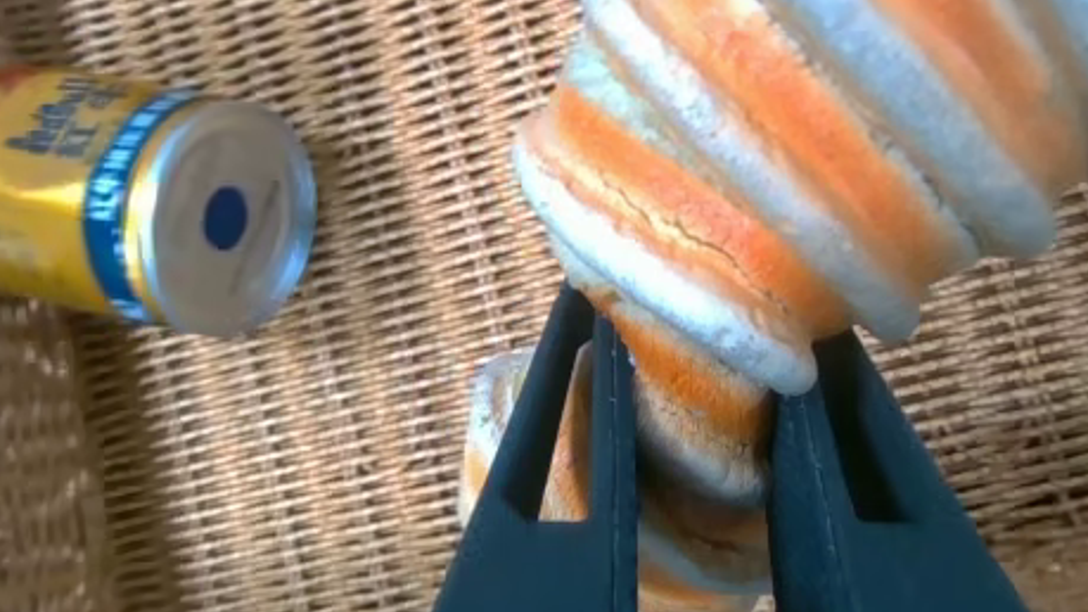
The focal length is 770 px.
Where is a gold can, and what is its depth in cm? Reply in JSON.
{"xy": [100, 195], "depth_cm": 18.1}
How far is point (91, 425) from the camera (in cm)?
25.4
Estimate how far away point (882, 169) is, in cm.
7.7
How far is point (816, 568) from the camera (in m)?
0.074
